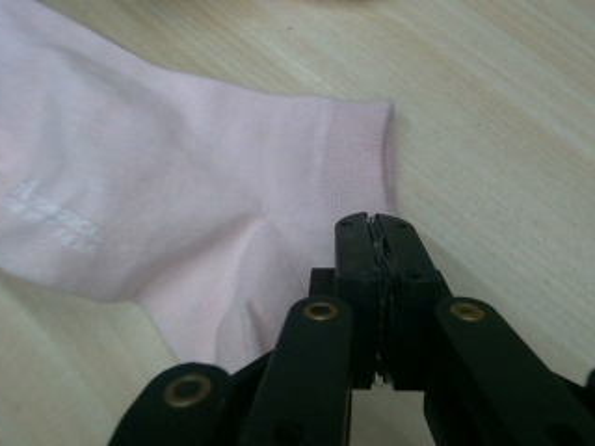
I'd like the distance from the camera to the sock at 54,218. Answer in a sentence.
I'd estimate 0.115 meters.

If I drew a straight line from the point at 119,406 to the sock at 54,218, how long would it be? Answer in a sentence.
My estimate is 0.055 meters.

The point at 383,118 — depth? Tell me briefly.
Somewhere near 0.126 meters.

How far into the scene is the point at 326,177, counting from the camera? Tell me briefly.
0.112 meters, roughly.

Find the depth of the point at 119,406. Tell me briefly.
0.117 meters or so.

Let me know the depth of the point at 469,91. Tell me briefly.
Depth: 0.127 meters.

